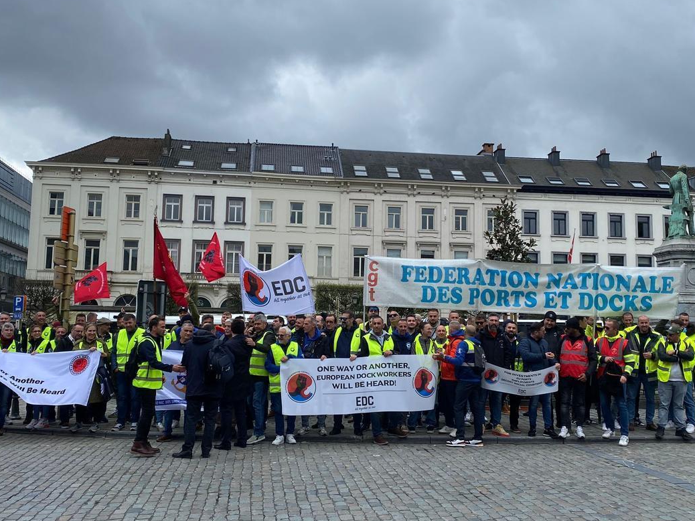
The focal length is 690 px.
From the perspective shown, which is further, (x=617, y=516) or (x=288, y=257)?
(x=288, y=257)

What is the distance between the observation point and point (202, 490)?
7.61 metres

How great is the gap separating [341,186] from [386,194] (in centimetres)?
333

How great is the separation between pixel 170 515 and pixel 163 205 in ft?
143

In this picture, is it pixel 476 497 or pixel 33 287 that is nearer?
pixel 476 497

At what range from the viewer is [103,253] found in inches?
1884

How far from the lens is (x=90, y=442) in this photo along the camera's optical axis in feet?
35.3

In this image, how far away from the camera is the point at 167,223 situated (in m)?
48.0

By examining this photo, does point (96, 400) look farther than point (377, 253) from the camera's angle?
No

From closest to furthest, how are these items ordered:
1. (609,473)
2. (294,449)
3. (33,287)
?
(609,473) → (294,449) → (33,287)

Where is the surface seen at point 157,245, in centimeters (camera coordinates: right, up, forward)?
(-474, 37, 1738)

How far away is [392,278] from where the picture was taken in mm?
13849

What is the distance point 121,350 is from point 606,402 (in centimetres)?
801

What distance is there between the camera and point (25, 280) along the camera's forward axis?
1777 inches

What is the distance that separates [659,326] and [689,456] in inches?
141

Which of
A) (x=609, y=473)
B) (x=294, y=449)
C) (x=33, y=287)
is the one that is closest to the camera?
(x=609, y=473)

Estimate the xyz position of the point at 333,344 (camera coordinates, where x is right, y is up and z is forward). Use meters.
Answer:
(-0.22, -1.36, 11.29)

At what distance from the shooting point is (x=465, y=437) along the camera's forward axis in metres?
11.1

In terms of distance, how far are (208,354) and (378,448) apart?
2923 mm

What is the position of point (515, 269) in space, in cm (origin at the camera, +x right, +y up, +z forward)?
(347, -19, 1411)

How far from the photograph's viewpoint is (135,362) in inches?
390

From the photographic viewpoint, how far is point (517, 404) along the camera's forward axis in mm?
11638

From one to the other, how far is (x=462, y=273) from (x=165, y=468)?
7410 millimetres
